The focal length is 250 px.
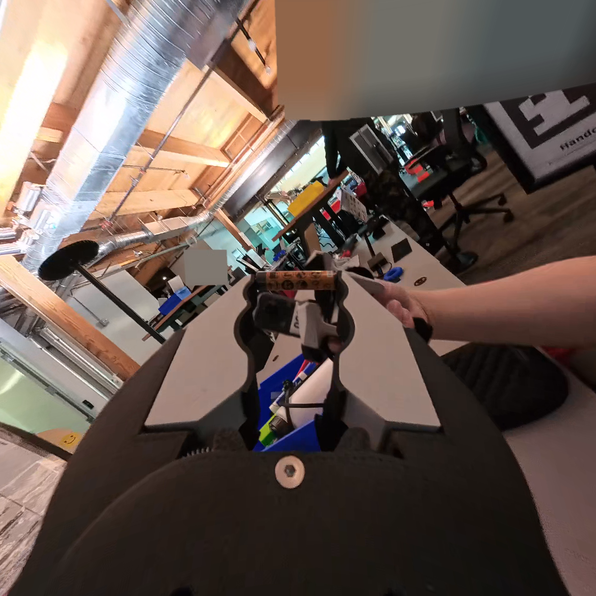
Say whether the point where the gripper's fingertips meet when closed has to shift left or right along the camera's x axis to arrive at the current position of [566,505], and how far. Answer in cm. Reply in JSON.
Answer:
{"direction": "right", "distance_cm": 21.7}

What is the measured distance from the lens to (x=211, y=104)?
4.225m

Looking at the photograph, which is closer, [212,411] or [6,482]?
[212,411]

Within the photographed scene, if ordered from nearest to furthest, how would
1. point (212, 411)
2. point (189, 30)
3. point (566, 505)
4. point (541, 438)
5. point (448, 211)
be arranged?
1. point (212, 411)
2. point (566, 505)
3. point (541, 438)
4. point (189, 30)
5. point (448, 211)

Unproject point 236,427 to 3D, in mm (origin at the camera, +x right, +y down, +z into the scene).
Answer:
(-19, 39, 75)

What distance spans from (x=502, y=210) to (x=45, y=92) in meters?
3.410

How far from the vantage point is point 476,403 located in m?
0.067

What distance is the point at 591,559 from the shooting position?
0.176 meters

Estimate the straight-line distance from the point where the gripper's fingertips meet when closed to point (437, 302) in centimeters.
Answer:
19.8

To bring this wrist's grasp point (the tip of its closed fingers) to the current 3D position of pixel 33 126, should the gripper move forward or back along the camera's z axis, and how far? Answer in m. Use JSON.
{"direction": "forward", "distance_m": 1.761}

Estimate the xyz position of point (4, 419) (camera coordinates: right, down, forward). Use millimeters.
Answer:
(-4523, 1876, 3849)

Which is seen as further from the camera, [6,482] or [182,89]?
[182,89]

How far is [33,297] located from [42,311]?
0.163 m

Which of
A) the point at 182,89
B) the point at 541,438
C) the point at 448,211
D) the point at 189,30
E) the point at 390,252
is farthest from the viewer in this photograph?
the point at 182,89

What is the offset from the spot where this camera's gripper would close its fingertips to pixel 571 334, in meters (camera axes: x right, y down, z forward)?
(0.272, 0.050, 0.096)

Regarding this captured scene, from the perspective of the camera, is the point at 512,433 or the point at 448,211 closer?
the point at 512,433

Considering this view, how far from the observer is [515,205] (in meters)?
1.982

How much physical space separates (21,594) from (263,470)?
4.0cm

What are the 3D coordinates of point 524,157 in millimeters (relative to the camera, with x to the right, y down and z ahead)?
(507, -315, 560)

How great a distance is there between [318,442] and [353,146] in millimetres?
1898

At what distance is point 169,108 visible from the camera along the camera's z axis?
3.582 m

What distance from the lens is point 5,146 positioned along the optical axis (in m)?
1.884

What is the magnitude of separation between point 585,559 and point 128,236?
523.3 cm

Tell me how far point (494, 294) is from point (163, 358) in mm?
314

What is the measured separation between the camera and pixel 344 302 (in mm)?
107

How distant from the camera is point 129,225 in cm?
473.7

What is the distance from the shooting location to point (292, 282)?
0.436 feet
